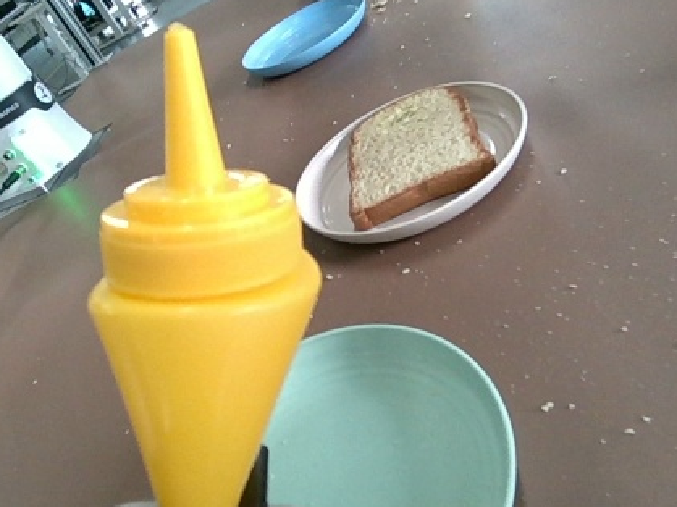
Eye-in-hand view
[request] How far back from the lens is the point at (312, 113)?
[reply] Roughly 73.1 centimetres from the viewpoint.
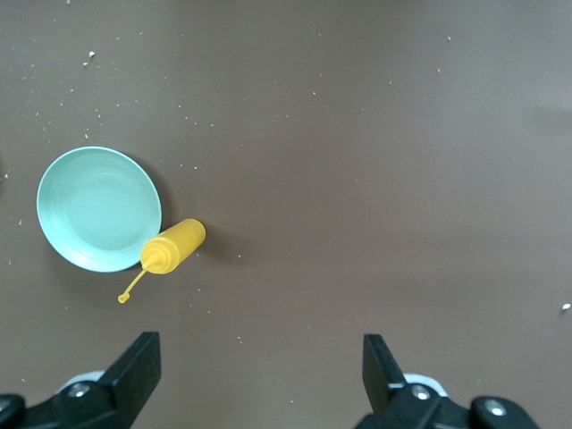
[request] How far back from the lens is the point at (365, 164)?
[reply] Roughly 53.5 centimetres from the viewpoint.
